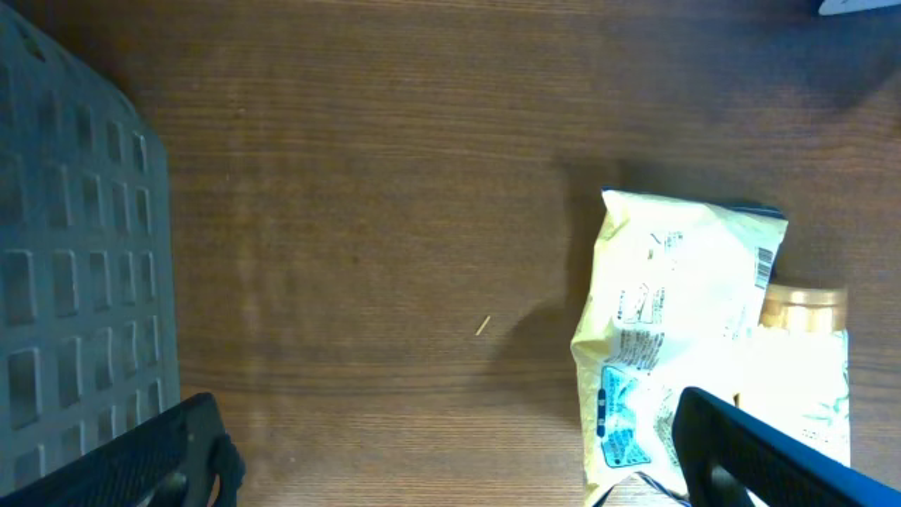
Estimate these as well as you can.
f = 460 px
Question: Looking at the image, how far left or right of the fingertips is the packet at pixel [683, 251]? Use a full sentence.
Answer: Lining my fingers up with the packet at pixel [683, 251] takes a sideways move of 14.8 centimetres to the right.

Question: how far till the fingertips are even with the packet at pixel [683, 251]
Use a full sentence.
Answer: Along the tool axis, the packet at pixel [683, 251] sits beyond the tool tip by 19.3 centimetres.

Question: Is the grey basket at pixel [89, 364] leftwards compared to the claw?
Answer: yes

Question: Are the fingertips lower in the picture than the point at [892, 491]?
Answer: No.

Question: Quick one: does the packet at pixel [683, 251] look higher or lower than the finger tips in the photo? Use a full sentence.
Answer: In the photo, the packet at pixel [683, 251] appears higher than the finger tips.

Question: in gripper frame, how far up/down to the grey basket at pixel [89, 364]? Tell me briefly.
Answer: Go 7.0 centimetres down.

